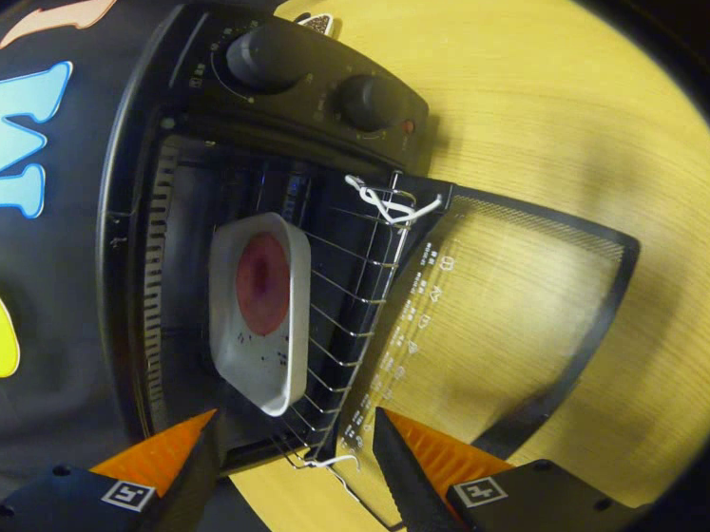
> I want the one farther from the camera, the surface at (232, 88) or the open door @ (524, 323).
The open door @ (524, 323) is deeper.
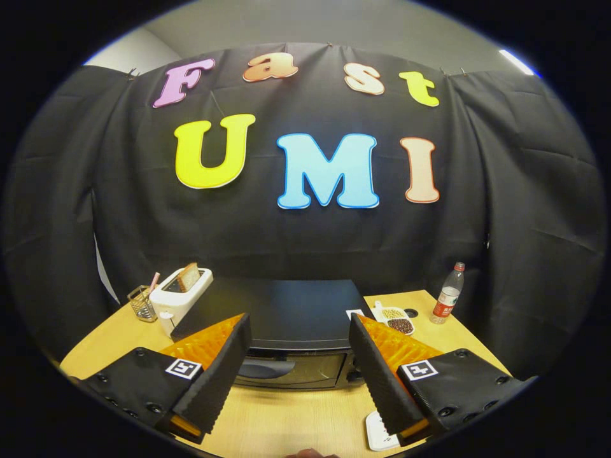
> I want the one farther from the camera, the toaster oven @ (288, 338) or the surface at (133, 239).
The surface at (133, 239) is deeper.
